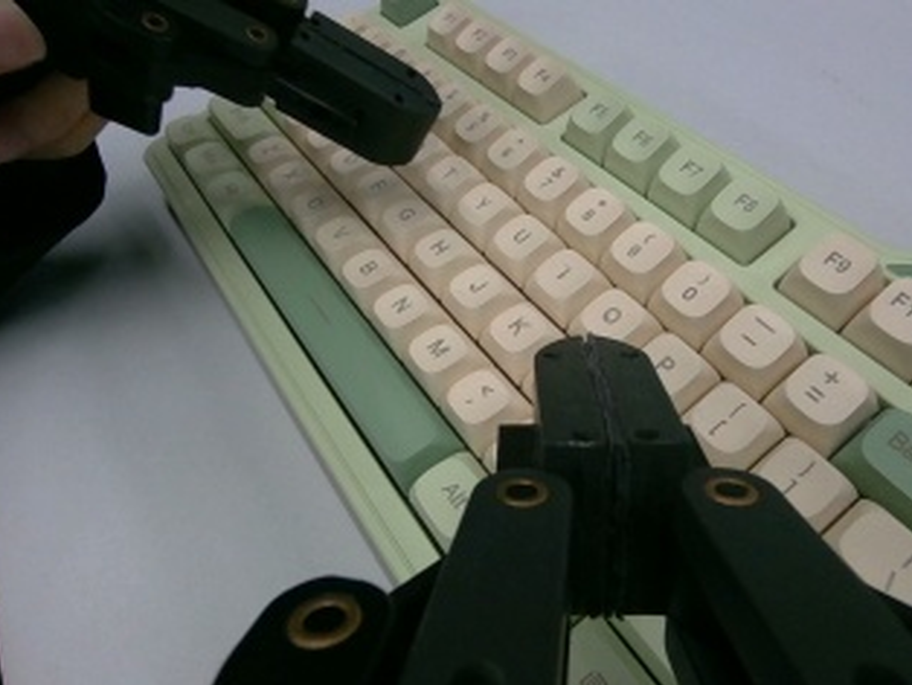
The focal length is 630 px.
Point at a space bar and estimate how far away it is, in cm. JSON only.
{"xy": [413, 442], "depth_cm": 14.6}
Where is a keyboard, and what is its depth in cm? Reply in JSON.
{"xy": [878, 375], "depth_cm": 14.1}
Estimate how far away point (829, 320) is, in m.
0.150
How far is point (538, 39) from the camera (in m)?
0.282
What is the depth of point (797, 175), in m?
0.210
